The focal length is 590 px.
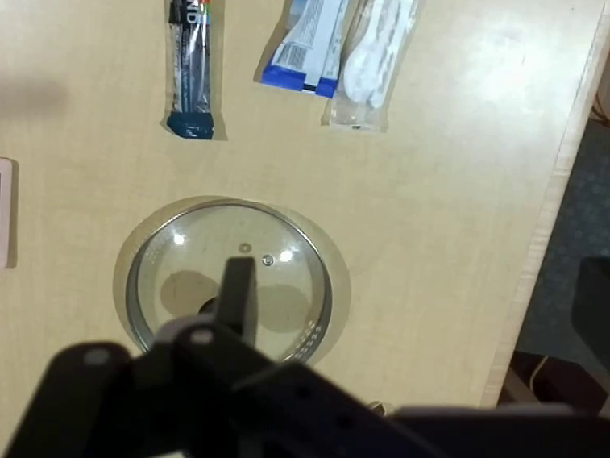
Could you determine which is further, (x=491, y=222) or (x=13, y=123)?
(x=491, y=222)

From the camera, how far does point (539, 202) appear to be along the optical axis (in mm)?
612

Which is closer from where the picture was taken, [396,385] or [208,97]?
[208,97]

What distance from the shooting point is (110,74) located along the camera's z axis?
0.554 meters

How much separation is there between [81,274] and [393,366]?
0.350 meters

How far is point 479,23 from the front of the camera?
0.556 m

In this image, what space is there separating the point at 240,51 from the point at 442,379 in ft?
1.368

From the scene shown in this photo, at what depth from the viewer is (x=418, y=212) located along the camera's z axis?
609 millimetres

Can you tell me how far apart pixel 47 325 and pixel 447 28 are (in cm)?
50.5

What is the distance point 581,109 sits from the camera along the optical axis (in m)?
0.584

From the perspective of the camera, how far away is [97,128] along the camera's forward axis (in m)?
0.568

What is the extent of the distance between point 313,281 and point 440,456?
0.550 metres

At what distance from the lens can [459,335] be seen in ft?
2.145

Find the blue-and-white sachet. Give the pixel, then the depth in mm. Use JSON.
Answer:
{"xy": [315, 22], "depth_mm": 526}

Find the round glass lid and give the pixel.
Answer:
[197,262]

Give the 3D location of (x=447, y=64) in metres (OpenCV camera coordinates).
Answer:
(0.137, -0.158, 0.565)

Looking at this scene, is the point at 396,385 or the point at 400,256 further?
the point at 396,385

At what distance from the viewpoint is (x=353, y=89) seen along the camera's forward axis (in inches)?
21.88

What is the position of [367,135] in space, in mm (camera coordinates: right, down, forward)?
(61, -92, 583)
